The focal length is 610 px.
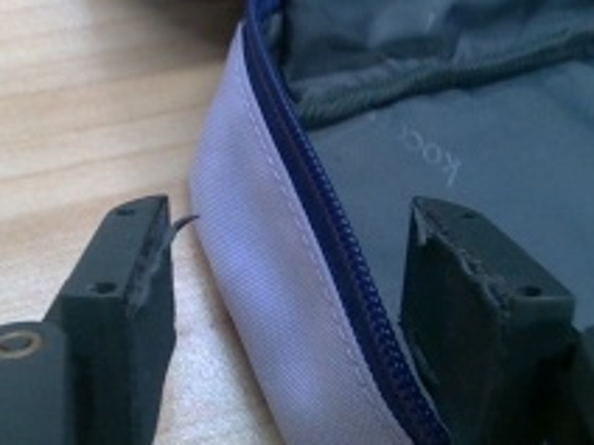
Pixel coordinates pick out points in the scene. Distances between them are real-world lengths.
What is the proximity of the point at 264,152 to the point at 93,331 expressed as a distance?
0.157 feet

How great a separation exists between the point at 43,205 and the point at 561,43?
14.4cm

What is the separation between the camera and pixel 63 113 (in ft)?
0.473

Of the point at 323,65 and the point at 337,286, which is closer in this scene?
the point at 337,286

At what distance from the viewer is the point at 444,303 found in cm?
9.0

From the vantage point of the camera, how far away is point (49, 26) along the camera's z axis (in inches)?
6.08

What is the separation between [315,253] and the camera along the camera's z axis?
100 mm

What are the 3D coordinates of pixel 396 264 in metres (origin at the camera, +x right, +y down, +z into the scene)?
(0.021, 0.009, 0.132)

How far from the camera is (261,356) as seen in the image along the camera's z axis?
11.5 centimetres

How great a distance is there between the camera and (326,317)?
0.099m

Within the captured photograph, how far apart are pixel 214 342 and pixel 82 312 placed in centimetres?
5.6

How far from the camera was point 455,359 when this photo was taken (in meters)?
0.087

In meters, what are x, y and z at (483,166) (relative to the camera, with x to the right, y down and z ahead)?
(0.046, -0.014, 0.156)

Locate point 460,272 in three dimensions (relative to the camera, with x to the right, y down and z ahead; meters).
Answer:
(0.022, 0.007, 0.085)

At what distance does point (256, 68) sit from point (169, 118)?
4.3 centimetres

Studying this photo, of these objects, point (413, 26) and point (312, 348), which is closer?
point (312, 348)

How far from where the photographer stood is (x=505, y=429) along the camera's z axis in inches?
3.05

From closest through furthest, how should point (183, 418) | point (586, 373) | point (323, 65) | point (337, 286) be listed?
point (586, 373)
point (337, 286)
point (183, 418)
point (323, 65)

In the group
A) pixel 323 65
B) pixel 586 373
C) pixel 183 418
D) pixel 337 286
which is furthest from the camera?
pixel 323 65

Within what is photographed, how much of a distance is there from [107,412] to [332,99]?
0.097m

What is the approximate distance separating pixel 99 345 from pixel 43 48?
10.4 cm

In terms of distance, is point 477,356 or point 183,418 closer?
point 477,356

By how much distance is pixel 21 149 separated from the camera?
13.8 cm
